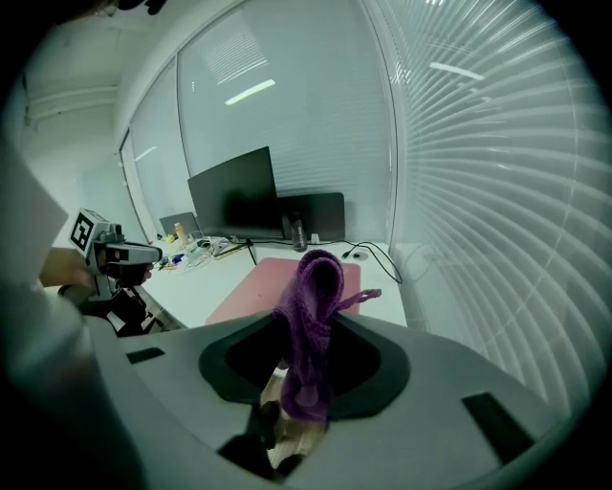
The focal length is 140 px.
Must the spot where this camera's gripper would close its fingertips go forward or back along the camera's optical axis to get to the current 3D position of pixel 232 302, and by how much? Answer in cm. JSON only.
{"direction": "forward", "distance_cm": 33.8}

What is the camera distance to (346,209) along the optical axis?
673 mm

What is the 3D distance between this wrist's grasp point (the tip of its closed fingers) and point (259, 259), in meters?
0.619

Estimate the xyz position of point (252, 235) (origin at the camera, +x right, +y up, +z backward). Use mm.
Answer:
(-250, 23, -651)

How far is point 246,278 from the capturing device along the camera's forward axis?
0.558 metres

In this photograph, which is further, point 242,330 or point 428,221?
point 428,221

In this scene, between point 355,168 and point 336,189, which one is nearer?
point 355,168

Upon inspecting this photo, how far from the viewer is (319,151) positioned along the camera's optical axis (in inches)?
23.09

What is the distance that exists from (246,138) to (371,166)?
0.639 meters

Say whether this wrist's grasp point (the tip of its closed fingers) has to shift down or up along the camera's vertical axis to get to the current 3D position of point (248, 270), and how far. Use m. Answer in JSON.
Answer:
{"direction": "down", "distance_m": 0.078}

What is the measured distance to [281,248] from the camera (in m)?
0.757

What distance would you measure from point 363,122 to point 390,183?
28.2 cm

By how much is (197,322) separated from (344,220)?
2.296ft

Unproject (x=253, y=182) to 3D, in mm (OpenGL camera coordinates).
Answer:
(-206, 229, -525)

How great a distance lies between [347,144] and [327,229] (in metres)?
0.390

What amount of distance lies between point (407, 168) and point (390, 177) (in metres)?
0.089

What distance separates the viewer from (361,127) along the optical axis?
19.15 inches

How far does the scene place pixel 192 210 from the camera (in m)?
0.995

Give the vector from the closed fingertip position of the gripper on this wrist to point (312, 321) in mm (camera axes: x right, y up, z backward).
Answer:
(10, 6, 29)

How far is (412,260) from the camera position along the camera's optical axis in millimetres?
448

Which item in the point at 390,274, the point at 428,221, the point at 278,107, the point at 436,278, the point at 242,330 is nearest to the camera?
the point at 242,330

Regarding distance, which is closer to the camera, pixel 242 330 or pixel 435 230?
pixel 242 330

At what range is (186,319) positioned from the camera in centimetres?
38.1

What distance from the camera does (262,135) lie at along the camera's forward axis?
2.002ft

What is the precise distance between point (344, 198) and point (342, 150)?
21.4cm

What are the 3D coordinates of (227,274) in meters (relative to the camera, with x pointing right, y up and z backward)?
(-0.361, -0.152, -0.602)

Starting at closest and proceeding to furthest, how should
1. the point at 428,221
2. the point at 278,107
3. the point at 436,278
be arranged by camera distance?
1. the point at 436,278
2. the point at 428,221
3. the point at 278,107
